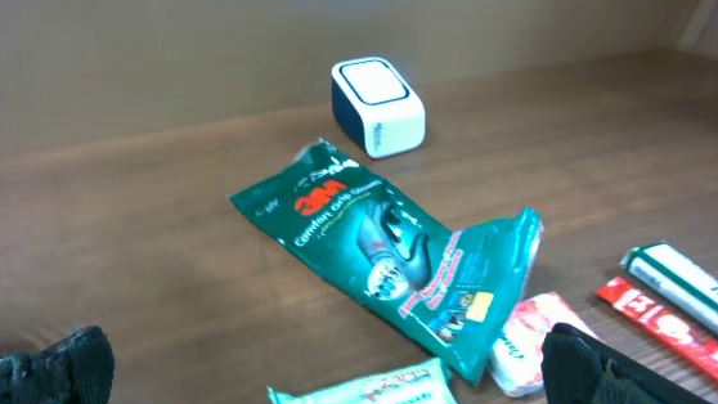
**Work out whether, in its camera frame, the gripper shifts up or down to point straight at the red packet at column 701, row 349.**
down

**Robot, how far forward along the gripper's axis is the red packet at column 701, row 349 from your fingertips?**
approx. 0.146 metres

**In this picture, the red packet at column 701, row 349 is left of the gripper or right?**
right

